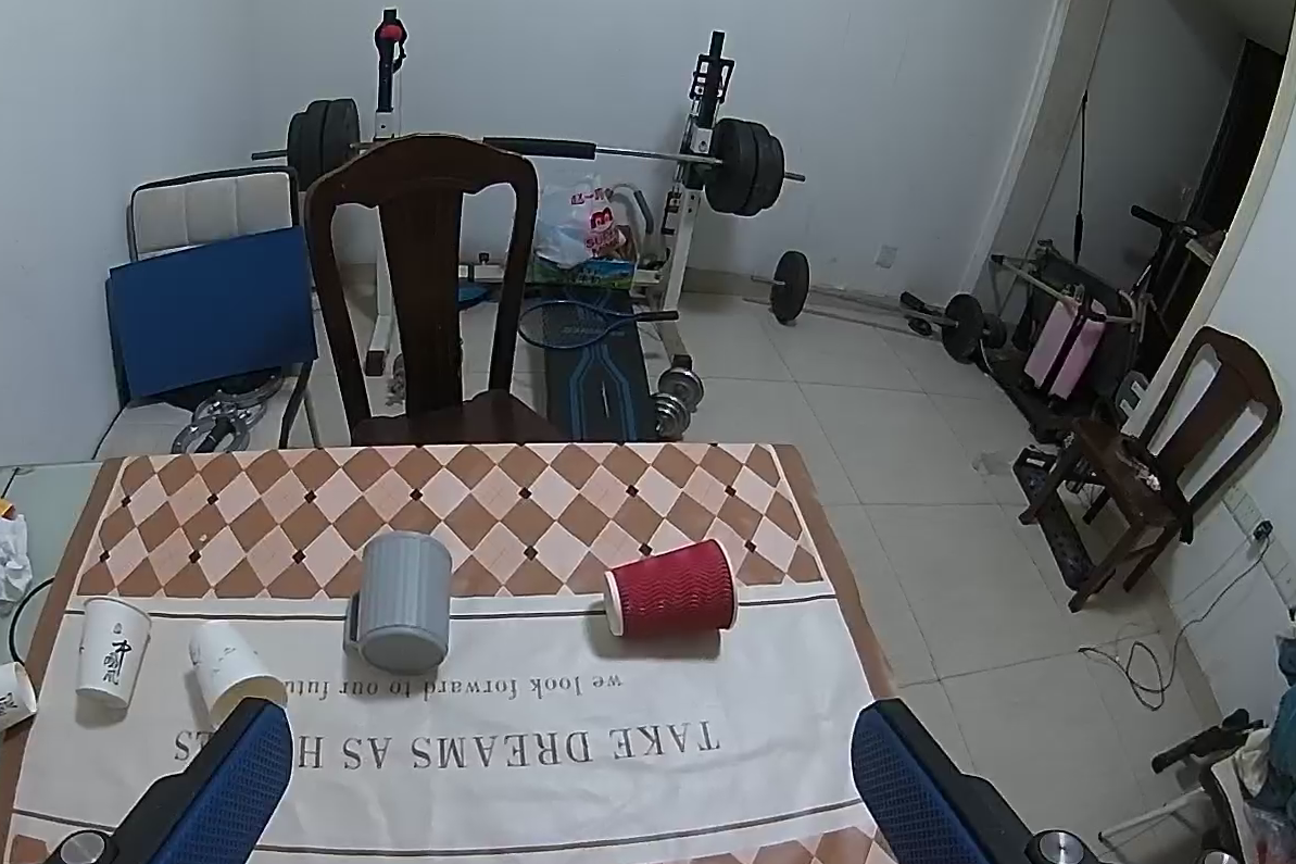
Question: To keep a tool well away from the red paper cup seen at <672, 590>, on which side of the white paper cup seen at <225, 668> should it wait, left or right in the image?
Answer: left

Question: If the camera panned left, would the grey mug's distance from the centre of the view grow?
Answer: no

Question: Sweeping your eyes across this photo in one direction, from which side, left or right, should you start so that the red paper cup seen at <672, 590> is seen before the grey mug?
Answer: right

